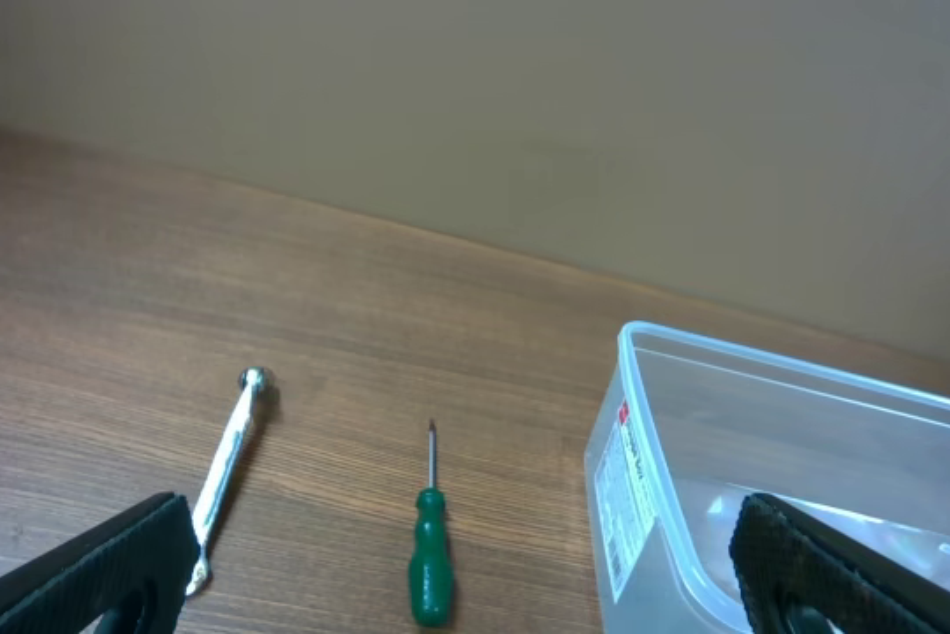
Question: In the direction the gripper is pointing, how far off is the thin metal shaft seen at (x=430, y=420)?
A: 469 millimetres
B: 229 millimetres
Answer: B

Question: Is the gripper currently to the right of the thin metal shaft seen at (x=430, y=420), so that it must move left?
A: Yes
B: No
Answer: A

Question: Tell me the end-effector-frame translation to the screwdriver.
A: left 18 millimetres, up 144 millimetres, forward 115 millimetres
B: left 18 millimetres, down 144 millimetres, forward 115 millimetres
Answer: B

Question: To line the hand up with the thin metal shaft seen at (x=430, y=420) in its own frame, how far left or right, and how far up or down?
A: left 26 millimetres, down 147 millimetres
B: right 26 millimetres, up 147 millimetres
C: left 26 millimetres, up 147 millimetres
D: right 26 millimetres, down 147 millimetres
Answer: A

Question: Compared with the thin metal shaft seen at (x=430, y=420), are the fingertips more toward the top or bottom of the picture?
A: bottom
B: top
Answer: A

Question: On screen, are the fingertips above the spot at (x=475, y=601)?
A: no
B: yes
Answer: B

